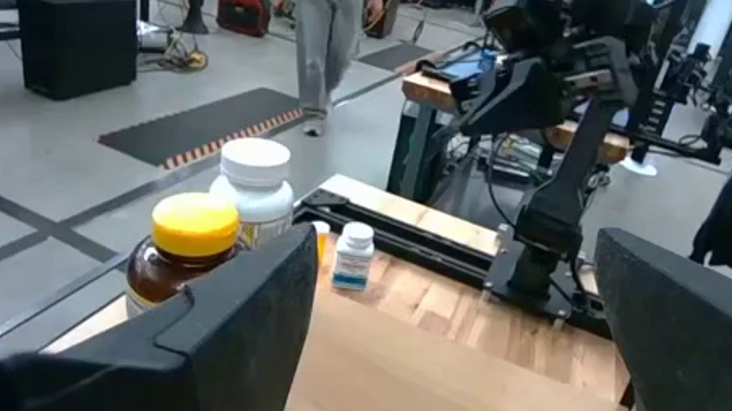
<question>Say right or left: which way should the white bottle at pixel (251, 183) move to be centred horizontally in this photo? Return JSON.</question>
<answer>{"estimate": "right"}</answer>
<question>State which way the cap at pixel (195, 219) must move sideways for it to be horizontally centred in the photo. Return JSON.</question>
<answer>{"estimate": "right"}</answer>
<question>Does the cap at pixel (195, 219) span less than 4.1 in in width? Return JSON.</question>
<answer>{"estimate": true}</answer>
